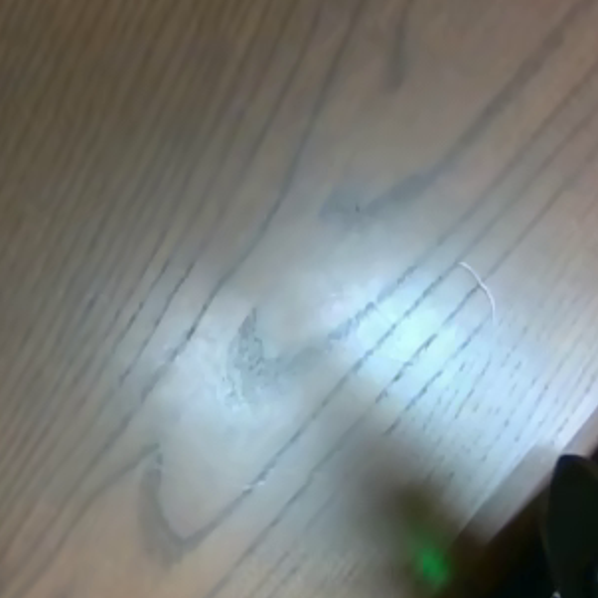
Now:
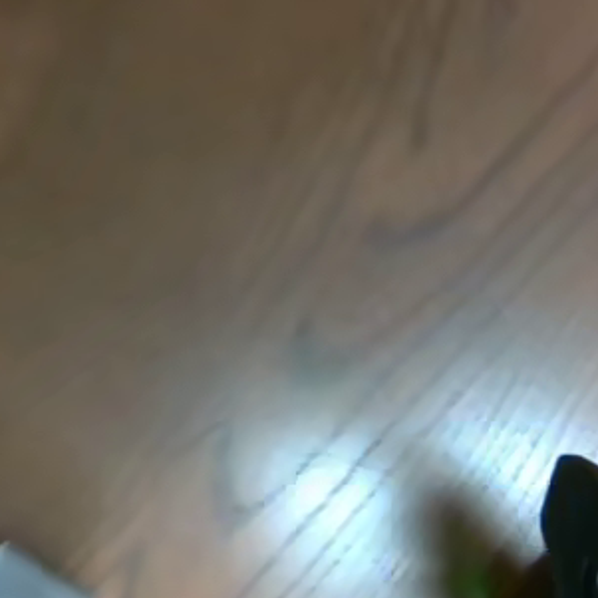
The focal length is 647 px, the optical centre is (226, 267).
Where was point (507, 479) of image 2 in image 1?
[475, 462]
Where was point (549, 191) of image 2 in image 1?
[547, 138]
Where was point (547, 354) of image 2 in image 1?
[527, 328]
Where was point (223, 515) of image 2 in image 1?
[159, 548]
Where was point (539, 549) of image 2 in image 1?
[504, 520]
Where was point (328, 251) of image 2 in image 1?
[280, 230]
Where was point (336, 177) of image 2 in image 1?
[290, 132]
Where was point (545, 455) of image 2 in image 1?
[515, 433]
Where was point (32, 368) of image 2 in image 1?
out of view
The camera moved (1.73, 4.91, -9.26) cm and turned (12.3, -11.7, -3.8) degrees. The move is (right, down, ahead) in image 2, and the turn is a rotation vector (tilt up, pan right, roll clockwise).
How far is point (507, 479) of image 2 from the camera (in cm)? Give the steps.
Match in image 1: (475, 462)
Lens distortion: small
Corrected for the turn = (475, 462) rotated by (-12.3, 11.7, 3.8) degrees = (658, 687)
Shift in y = 687 − 479 = 208 px
Pixels from centre = 687 − 267 = 420 px
Depth = (focal length × move down − pixels from centre × move ahead) ÷ shift = (647 × 4.91 − 420 × (-9.26)) ÷ 208 = (3176.77 − (-3889.2)) ÷ 208 = 7065.97 ÷ 208 = 34.0 cm
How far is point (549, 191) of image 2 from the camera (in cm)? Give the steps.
Match in image 1: (547, 138)
Lens distortion: small
Corrected for the turn = (547, 138) rotated by (-12.3, 11.7, 3.8) degrees = (730, 300)
Shift in x = 730 − 549 = 181 px
Pixels from centre = 730 − 226 = 504 px
Depth = (focal length × move right − pixels from centre × move ahead) ÷ shift = (647 × 1.73 − 504 × (-9.26)) ÷ 181 = (1119.31 − (-4667.04)) ÷ 181 = 5786.35 ÷ 181 = 32.0 cm
